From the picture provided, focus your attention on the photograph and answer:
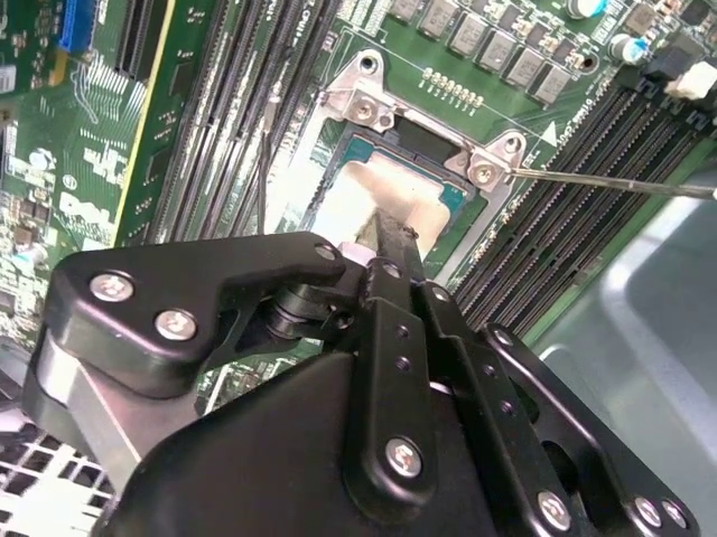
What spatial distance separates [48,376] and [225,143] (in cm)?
10.6

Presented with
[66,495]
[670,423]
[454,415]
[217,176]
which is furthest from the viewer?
[66,495]

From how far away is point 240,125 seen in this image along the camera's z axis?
6.03 inches

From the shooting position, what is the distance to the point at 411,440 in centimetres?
6.5

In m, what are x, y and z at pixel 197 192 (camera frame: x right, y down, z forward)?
(-0.060, -0.027, 0.165)

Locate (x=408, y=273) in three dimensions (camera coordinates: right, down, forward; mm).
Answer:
(15, 2, 128)

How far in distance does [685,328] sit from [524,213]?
2.51 inches

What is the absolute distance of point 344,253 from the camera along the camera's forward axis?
131 millimetres

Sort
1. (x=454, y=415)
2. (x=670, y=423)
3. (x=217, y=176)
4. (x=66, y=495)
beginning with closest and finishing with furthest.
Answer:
(x=454, y=415)
(x=670, y=423)
(x=217, y=176)
(x=66, y=495)

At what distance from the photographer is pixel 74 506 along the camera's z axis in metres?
0.230

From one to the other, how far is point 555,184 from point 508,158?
0.019 meters

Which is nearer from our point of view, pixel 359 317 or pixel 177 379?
pixel 177 379

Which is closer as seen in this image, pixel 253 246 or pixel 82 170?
pixel 253 246

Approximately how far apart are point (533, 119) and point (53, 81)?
0.157m

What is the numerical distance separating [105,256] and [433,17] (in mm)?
112

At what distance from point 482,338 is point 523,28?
9.6 centimetres

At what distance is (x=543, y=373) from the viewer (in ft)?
0.363

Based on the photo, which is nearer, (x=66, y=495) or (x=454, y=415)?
(x=454, y=415)

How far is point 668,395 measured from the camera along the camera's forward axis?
0.136 meters

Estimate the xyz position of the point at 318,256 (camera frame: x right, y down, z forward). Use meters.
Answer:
(-0.009, -0.002, 0.108)

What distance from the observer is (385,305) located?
0.097 metres

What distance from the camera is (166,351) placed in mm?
64

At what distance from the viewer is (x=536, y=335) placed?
0.637 feet
